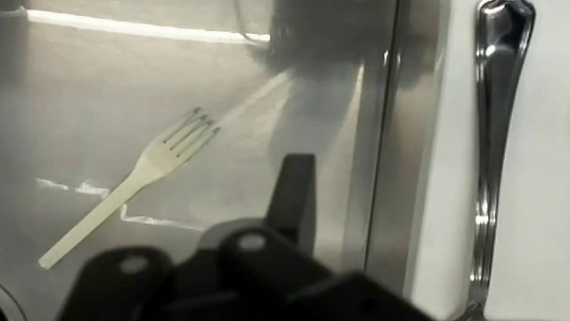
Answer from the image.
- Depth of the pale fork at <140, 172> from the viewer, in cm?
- 44.3 cm
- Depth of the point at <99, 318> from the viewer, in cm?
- 10.0 cm
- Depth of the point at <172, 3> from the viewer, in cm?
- 41.9 cm
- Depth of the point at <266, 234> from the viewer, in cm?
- 12.0 cm
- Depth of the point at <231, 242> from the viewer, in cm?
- 11.7 cm
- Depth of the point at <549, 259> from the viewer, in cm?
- 28.0 cm
